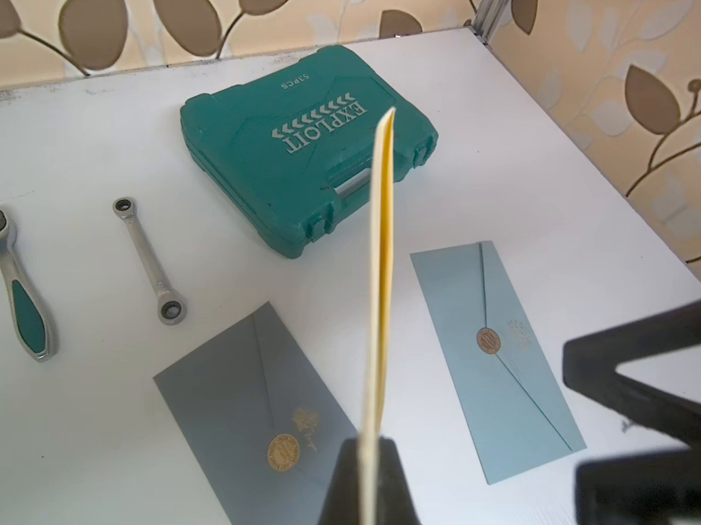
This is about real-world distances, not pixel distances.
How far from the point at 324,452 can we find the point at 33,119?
447mm

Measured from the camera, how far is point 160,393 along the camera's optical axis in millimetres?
317

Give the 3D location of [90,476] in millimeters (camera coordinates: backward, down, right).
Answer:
(-286, 144, -187)

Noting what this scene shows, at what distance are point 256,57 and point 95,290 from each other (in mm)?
389

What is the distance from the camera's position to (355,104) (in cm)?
44.1

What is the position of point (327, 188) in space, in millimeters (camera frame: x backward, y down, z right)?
(-376, -71, -22)

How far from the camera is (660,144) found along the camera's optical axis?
1.764ft

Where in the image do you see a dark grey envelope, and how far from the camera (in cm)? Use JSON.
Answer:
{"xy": [253, 406], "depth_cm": 32.4}

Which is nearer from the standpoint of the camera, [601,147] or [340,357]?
[340,357]

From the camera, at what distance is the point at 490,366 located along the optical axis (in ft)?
1.226

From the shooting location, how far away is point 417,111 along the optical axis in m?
0.452

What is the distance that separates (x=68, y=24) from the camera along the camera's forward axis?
1.414 feet

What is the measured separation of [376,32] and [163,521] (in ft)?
2.203

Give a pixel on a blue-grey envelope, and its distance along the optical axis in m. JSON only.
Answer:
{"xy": [495, 359], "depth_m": 0.378}

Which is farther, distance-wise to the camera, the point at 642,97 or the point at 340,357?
the point at 642,97

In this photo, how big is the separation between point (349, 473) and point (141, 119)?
479 mm

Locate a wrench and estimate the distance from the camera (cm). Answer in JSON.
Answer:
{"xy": [147, 261], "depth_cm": 36.3}

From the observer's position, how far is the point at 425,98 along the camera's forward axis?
557 mm

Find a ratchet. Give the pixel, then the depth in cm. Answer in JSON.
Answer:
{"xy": [14, 279], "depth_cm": 33.3}

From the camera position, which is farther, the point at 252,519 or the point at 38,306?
the point at 38,306

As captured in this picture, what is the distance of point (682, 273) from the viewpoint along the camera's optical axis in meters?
0.481
